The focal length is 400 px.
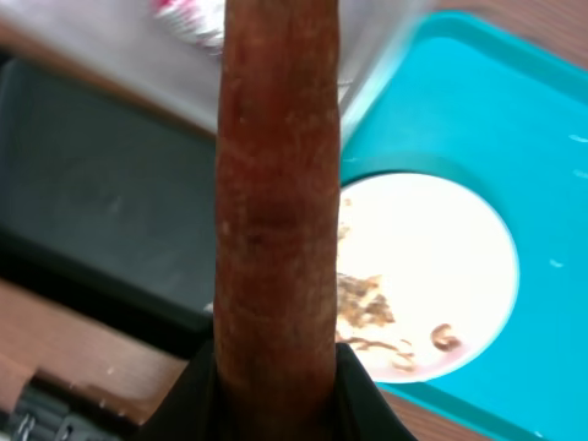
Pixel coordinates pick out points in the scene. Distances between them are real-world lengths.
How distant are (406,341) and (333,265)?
1.027ft

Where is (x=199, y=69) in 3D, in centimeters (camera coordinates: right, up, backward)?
(-7.7, 12.2, -31.6)

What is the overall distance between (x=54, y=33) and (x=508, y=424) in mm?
536

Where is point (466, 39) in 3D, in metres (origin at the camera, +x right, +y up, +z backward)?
(0.131, 0.137, -0.307)

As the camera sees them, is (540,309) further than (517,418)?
No

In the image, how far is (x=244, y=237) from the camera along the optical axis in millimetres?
73

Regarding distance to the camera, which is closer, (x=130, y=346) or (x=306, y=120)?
(x=306, y=120)

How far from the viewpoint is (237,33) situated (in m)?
0.074

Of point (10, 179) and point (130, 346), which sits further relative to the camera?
point (130, 346)

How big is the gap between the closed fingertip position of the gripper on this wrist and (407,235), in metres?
0.264

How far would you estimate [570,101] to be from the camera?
319 mm

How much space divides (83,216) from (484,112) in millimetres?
350

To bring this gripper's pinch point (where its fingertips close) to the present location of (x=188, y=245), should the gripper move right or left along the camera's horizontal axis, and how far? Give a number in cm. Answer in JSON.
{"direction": "left", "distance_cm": 8.9}

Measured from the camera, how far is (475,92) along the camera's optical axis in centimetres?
31.8

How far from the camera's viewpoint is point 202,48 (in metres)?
0.312

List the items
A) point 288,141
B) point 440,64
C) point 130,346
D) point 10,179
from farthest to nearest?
point 130,346 > point 10,179 > point 440,64 > point 288,141

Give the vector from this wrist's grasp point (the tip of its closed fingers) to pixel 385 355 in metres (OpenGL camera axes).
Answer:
(0.087, -0.088, -0.267)

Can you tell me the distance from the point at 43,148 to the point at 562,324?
1.584 ft

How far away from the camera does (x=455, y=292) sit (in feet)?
1.149

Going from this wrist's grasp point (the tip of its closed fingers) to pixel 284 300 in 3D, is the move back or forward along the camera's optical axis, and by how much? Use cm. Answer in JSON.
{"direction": "back", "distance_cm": 2.3}

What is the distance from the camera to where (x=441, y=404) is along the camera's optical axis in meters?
0.375

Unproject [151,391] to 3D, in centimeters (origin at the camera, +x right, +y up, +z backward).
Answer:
(-14.3, -17.1, -39.0)

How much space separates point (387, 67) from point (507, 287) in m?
0.204

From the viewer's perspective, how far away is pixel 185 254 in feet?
1.158

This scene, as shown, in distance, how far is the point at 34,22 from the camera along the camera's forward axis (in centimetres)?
31.0

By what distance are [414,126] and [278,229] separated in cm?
28.3

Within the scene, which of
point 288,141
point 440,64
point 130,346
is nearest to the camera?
point 288,141
